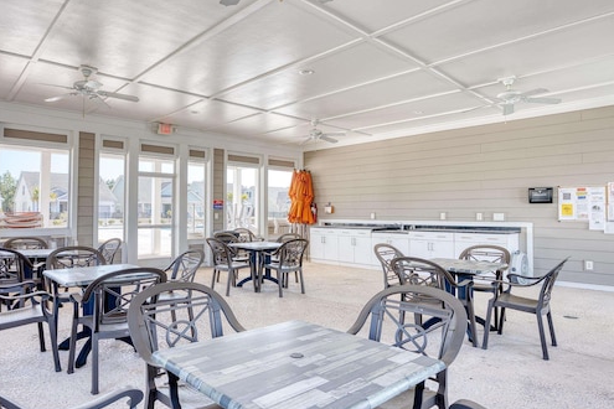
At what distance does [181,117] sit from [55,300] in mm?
5095

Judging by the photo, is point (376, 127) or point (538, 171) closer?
point (538, 171)

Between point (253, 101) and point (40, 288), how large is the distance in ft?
13.4

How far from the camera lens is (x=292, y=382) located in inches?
50.9

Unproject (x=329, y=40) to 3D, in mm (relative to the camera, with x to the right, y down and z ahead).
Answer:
(234, -1780, 4291)

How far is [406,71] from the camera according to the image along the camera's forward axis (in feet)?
17.2

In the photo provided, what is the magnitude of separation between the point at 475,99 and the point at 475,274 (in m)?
3.76

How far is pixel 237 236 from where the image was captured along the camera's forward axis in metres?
7.71

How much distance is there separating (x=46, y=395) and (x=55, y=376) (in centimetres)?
35

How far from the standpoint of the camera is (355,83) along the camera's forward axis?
5.74 meters

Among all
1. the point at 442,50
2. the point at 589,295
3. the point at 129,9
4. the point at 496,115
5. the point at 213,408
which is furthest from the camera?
the point at 496,115

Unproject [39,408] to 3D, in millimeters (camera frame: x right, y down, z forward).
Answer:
(-1757, 1336, 2525)

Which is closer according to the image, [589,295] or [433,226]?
[589,295]

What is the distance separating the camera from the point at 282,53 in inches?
182

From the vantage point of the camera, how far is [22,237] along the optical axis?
6.52 meters

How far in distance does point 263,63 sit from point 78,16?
6.78 feet

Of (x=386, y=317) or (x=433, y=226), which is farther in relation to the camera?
(x=433, y=226)

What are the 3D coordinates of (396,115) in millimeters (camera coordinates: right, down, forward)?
(1684, -1692, 7632)

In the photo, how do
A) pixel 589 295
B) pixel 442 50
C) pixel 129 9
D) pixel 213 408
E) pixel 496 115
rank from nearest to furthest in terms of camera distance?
pixel 213 408 → pixel 129 9 → pixel 442 50 → pixel 589 295 → pixel 496 115

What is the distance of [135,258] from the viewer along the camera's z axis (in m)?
7.89

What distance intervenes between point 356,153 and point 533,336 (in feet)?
21.0

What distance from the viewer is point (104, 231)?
297 inches

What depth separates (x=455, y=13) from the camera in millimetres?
3748
